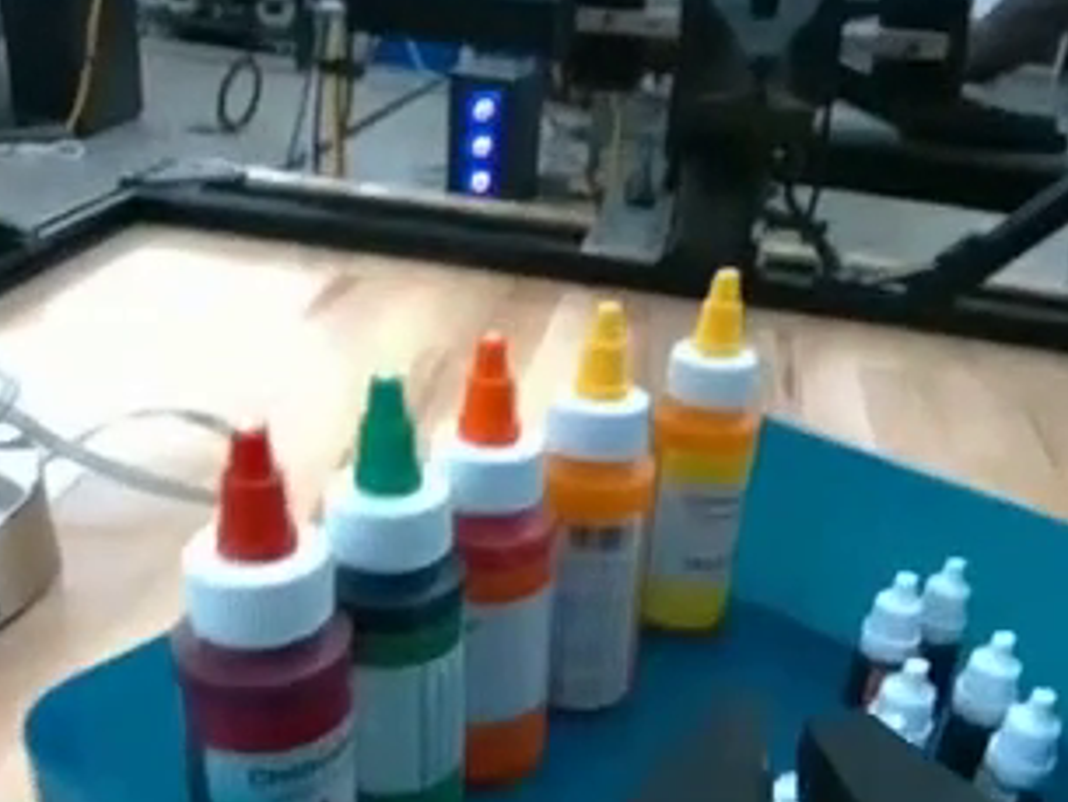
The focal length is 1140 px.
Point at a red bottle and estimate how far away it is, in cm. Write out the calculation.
Location: (257, 642)
Endpoints: (185, 687), (349, 680)
Apparent size = √((349 - 185)² + (687 - 680)²) = 164 px
True size ≈ 3.1 cm
Depth = focal length · true size / apparent size = 1140 · 3.1 / 164 = 21.5 cm
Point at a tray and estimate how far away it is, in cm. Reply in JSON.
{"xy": [849, 516], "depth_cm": 37.6}
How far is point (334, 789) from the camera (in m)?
0.240
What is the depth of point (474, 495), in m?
0.276
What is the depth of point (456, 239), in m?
0.670
